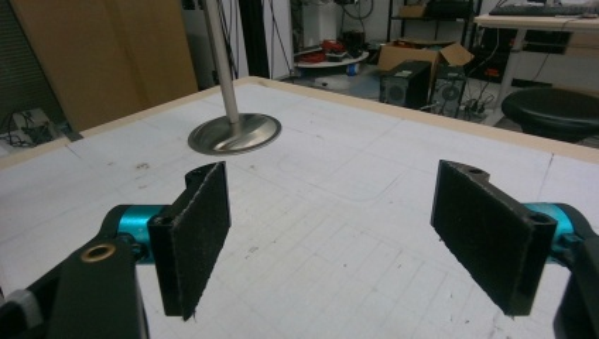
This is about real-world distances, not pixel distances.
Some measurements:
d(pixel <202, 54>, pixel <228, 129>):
6.7 feet.
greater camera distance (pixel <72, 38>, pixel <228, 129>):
Pixel <72, 38>.
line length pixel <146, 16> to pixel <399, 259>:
6.2 feet.
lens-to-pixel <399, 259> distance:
0.9 feet.
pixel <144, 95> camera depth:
5.8 feet.
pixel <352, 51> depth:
10.5 feet.
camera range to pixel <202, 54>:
7.5 feet.
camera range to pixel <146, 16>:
5.4 feet.
